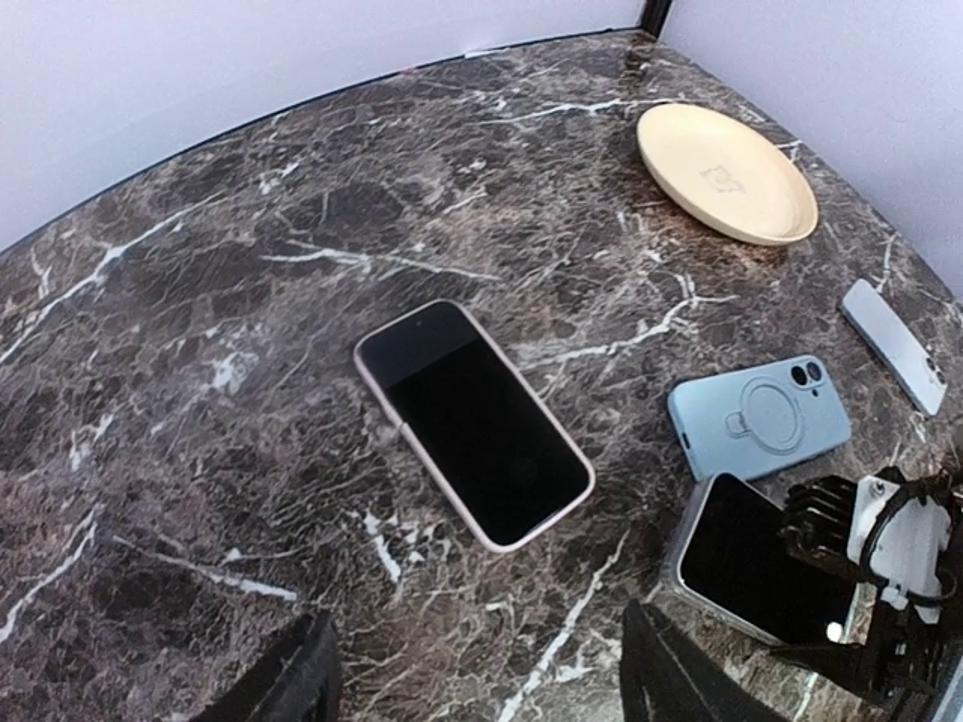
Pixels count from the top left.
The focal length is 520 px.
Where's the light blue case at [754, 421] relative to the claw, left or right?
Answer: Right.
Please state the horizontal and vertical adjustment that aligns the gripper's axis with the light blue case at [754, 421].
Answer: 18.6 cm right, then 7.3 cm down.
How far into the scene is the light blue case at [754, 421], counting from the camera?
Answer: Approx. 30.7 cm.
